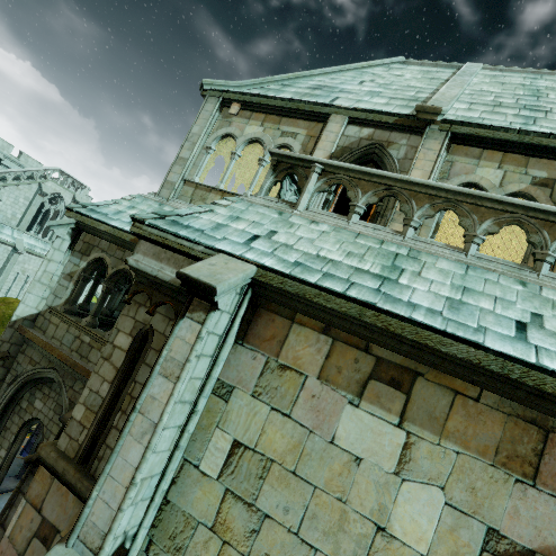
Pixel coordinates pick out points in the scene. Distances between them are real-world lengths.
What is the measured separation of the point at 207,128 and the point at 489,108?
316 inches

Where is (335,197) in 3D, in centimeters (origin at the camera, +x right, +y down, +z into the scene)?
(152, -213, 951)

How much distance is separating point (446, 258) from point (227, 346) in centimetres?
366

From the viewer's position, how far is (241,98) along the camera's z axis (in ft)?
36.7

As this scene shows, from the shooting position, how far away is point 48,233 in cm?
3414

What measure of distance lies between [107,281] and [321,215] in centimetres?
625

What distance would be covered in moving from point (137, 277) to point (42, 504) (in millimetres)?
4022

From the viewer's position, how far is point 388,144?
30.4 ft

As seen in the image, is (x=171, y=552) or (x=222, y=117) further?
(x=222, y=117)

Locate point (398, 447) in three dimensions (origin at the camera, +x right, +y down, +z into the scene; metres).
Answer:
(1.51, 2.12, 4.55)

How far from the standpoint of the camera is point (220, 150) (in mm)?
12486

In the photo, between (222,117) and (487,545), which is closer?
(487,545)

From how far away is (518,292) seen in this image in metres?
5.12

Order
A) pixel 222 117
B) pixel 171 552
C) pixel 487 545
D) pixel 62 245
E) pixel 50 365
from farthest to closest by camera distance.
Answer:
1. pixel 222 117
2. pixel 62 245
3. pixel 50 365
4. pixel 171 552
5. pixel 487 545

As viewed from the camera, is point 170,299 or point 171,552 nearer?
point 171,552

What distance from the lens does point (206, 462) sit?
17.2 feet

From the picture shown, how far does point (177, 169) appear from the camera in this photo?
11.2 metres

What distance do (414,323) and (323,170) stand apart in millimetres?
3740

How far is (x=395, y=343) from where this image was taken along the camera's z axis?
475cm

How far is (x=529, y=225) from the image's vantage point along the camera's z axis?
569 centimetres

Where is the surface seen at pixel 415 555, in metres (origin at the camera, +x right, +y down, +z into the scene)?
(1.58, 3.19, 4.19)

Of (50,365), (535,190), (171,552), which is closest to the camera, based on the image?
(171,552)

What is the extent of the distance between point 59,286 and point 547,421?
36.4 feet
